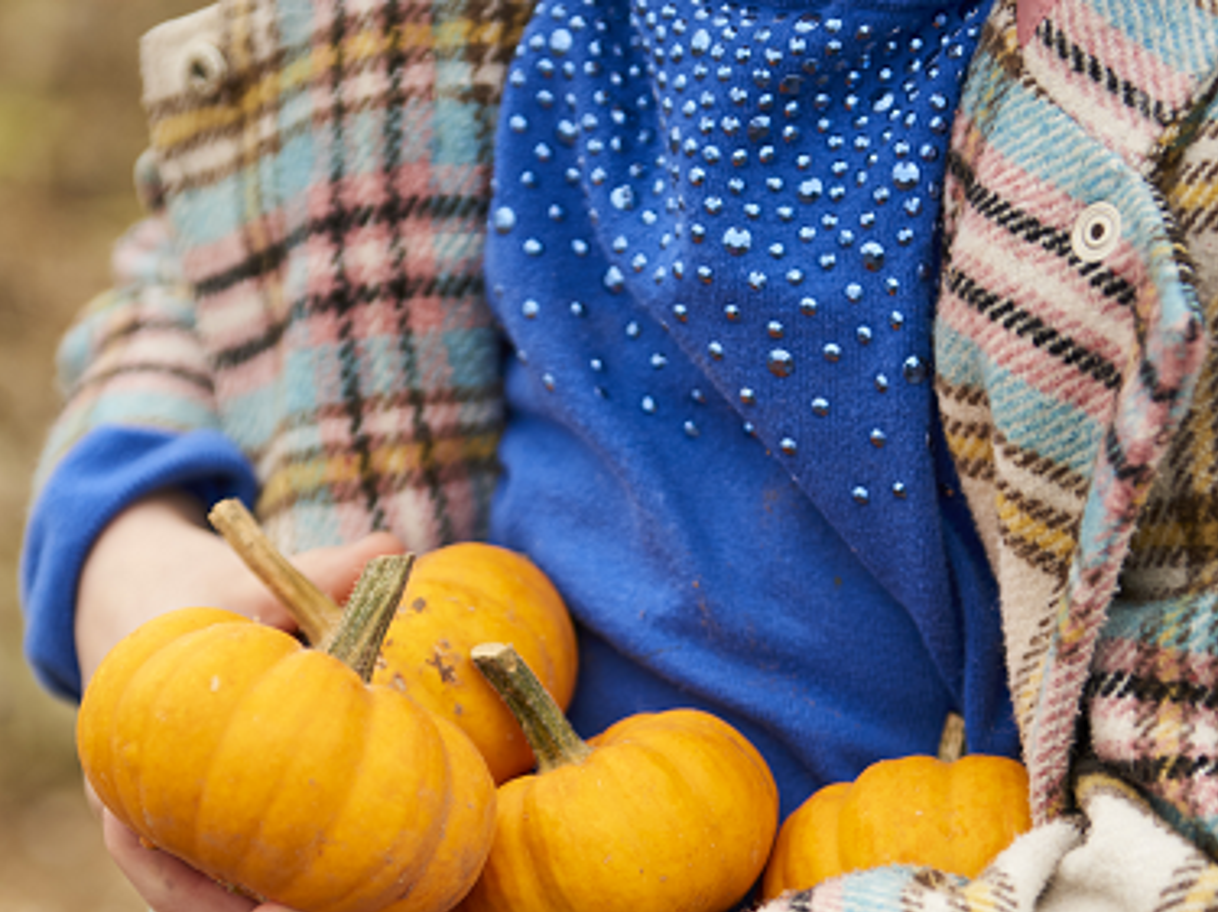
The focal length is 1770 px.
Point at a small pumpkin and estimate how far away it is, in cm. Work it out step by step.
Position in the image: (290, 764)
Edges: (95, 673), (485, 855)
Size in pixels = √((485 − 95)² + (855 − 673)²) = 430 px
True size ≈ 9.0 cm
Depth = focal length × true size / size in pixels = 1770 × 9.0 / 430 = 37.0 cm
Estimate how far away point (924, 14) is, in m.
0.38
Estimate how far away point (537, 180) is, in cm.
44.8
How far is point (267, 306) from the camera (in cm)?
49.9
